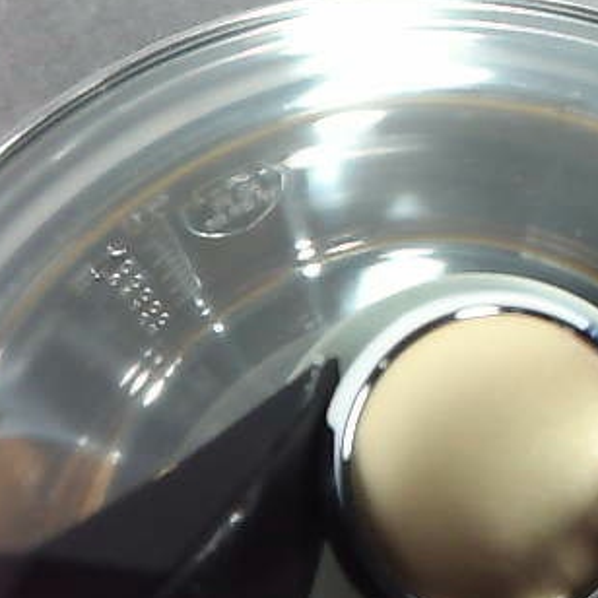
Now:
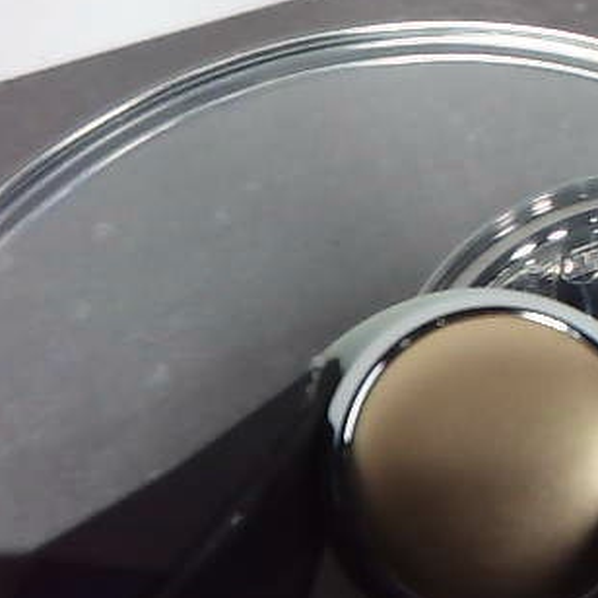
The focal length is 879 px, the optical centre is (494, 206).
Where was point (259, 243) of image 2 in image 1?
out of view
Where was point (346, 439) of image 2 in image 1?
moved
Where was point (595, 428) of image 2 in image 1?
moved
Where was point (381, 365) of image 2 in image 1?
moved
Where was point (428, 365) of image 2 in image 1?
moved
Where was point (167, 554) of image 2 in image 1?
on the gripper
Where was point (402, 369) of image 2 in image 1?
moved
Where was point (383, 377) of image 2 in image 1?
moved
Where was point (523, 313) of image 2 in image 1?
moved
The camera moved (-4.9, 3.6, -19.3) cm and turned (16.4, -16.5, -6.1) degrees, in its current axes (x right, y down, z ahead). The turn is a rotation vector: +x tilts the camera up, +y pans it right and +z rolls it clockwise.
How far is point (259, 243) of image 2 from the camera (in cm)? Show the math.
Same point in image 1: out of view, so can't triangulate
Depth by eye ~ 18.7 cm
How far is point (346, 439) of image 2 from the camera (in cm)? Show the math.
Same point in image 1: it moved, so can't triangulate
Depth by eye ~ 11.1 cm
